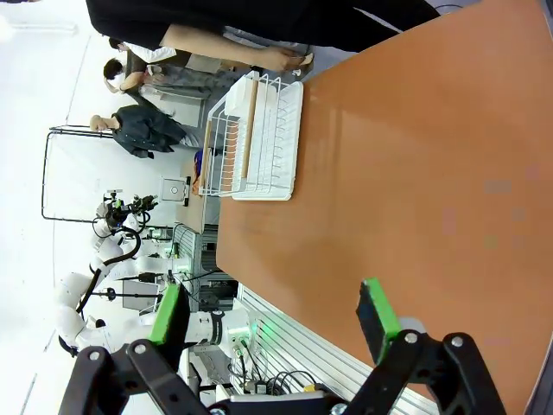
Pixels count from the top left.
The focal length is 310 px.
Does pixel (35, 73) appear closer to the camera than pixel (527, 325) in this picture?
Nope.

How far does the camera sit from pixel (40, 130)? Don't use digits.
Three hundred thirteen centimetres.

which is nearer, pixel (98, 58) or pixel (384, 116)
Pixel (384, 116).

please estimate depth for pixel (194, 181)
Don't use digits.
Two hundred forty-four centimetres.

